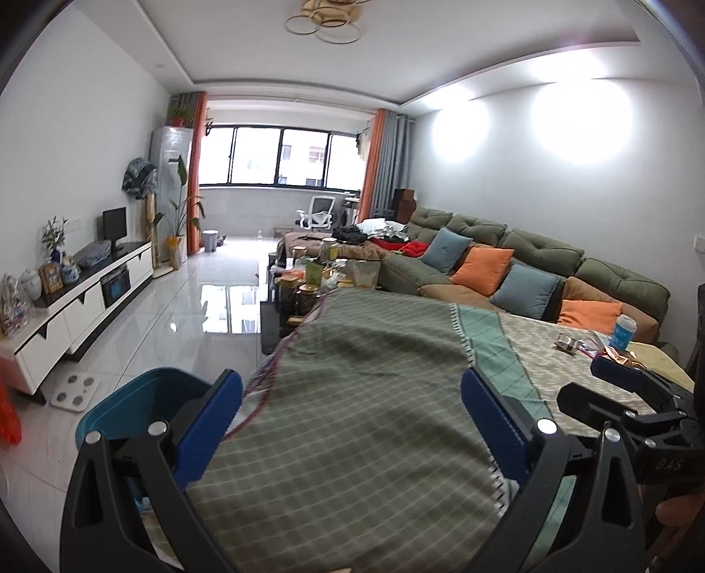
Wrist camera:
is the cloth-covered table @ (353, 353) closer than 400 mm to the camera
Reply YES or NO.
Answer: YES.
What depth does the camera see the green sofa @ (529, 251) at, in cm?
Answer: 163.1
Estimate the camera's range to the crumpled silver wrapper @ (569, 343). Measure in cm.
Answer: 37.9
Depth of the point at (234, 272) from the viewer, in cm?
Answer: 276.9
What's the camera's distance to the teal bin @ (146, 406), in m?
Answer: 0.272
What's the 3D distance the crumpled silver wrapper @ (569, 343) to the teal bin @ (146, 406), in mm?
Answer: 699
